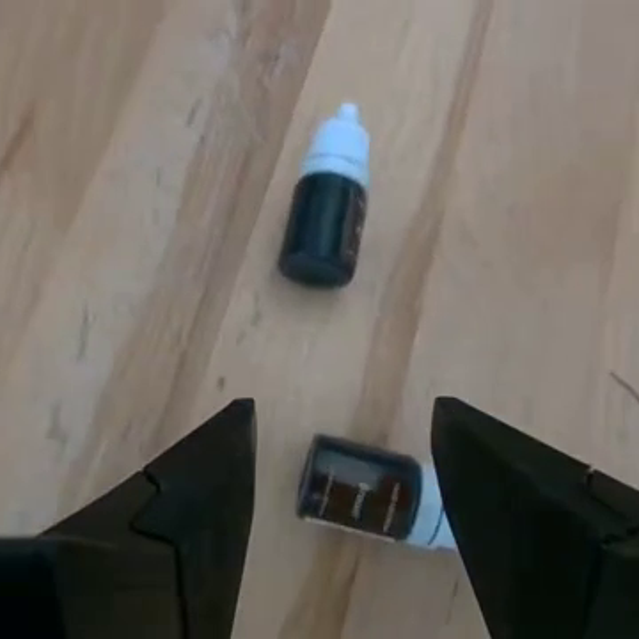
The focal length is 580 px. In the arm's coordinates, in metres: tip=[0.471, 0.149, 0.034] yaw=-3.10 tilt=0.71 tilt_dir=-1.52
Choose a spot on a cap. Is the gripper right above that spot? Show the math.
Cap: at (338, 157)
Spot straight below the gripper: (334, 438)
Gap right in the picture ≈ 0.003 m
Gap up in the picture ≈ 0.069 m
Picture right, in the arm's axes = (cos(yaw), sin(yaw)) = (cos(-3.10), sin(-3.10)) = (-0.999, -0.042)
Picture up, in the arm's axes = (-sin(yaw), cos(yaw)) = (0.042, -0.999)
Move = gap right × picture right + gap up × picture up = 0.003 × (-0.999, -0.042) + 0.069 × (0.042, -0.999) = (0.000, -0.069) m
Target = tip + move = (0.471, 0.149) + (0.000, -0.069) = (0.471, 0.080) m
Distance to move = √(0.000² + (-0.069)²) = 0.069 m
Lined up (within 0.02 m)? 0.069 ≥ 0.02, so no
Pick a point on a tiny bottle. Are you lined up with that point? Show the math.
Tiny bottle: at (329, 196)
Spot straight below the gripper: (334, 438)
Gap right in the picture ≈ -0.001 m
Gap up in the picture ≈ 0.057 m
Picture right, in the arm's axes = (cos(yaw), sin(yaw)) = (cos(-3.10), sin(-3.10)) = (-0.999, -0.042)
Picture up, in the arm's axes = (-sin(yaw), cos(yaw)) = (0.042, -0.999)
Move = gap right × picture right + gap up × picture up = -0.001 × (-0.999, -0.042) + 0.057 × (0.042, -0.999) = (0.003, -0.057) m
Target = tip + move = (0.471, 0.149) + (0.003, -0.057) = (0.474, 0.092) m
Distance to move = √(0.003² + (-0.057)²) = 0.057 m
Lined up (within 0.02 m)? 0.057 ≥ 0.02, so no
